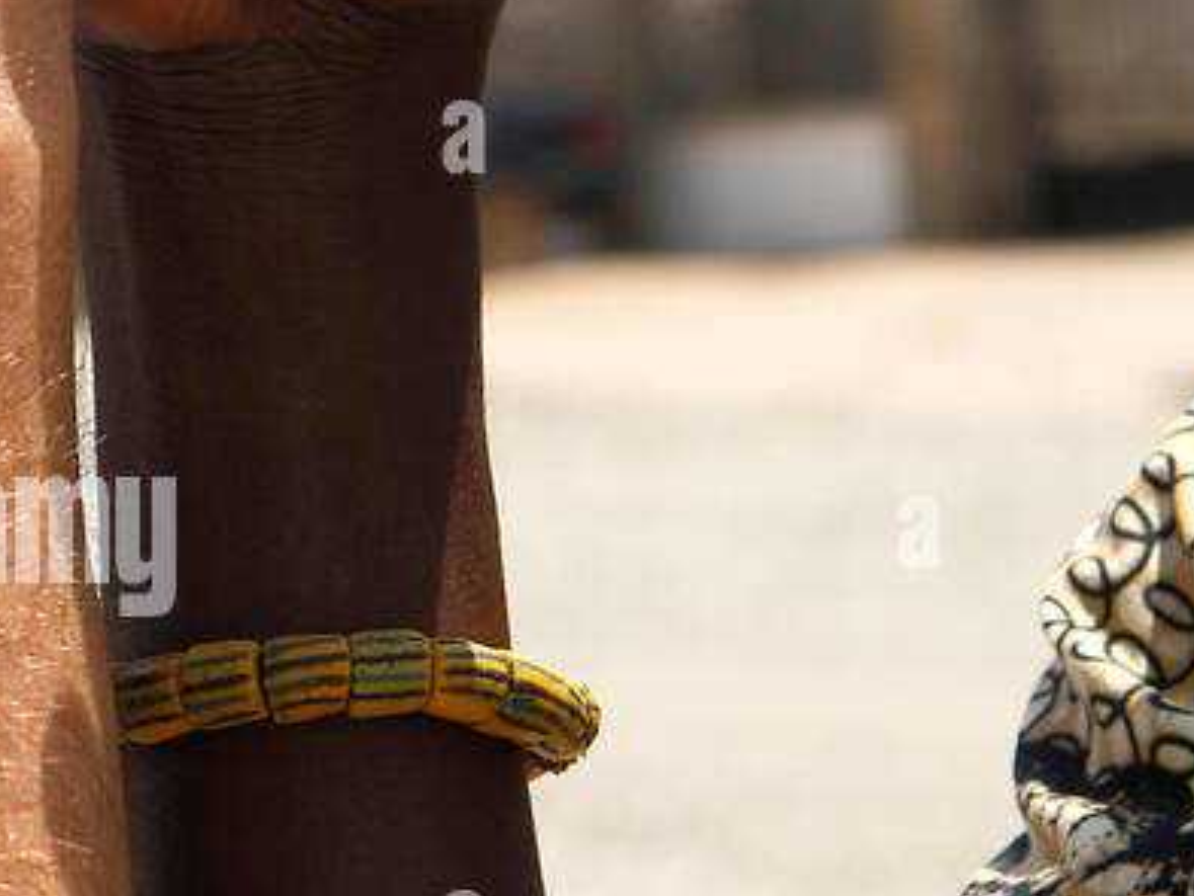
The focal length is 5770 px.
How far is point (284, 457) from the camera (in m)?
0.74
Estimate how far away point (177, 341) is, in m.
0.74
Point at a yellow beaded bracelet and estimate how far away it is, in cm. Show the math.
Location: (356, 687)
Edges: (113, 684), (593, 700)
Apparent span = √((593 - 113)² + (700 - 684)²) = 480 px
Real span ≈ 6.1 cm
Depth = focal length × real span / apparent span = 5770 × 6.1 / 480 = 73.3 cm
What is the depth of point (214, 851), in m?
0.73
